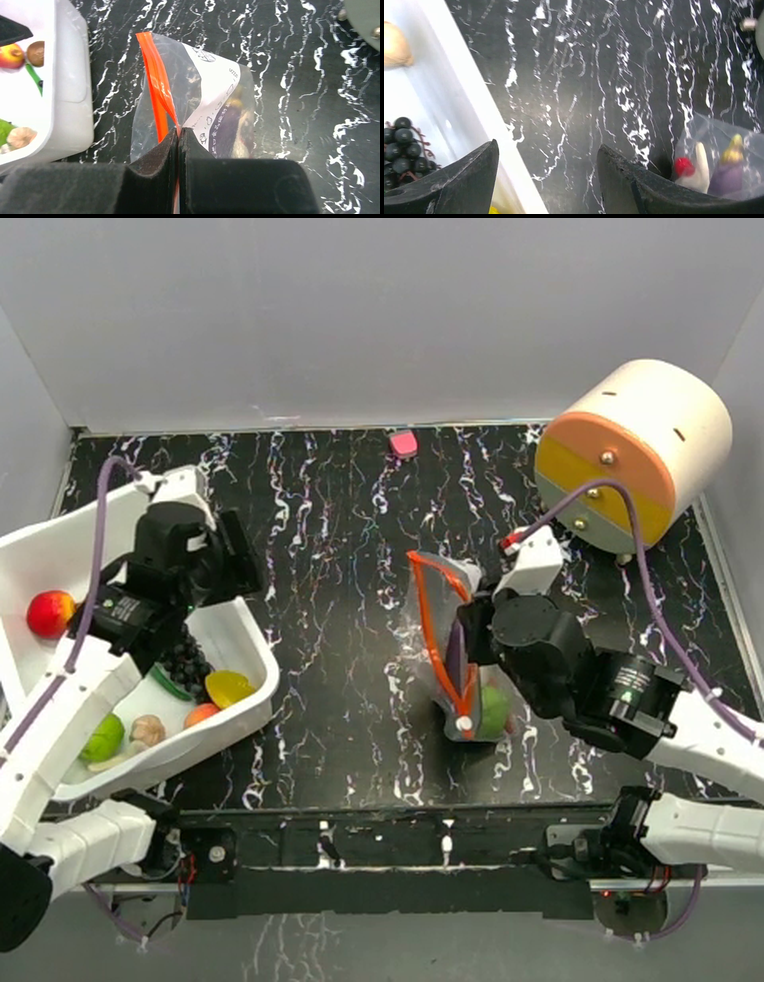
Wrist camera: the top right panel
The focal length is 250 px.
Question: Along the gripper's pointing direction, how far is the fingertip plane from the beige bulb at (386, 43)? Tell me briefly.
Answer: Still 5.9 inches.

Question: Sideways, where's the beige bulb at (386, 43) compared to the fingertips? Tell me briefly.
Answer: Looks like 7.0 inches to the left.

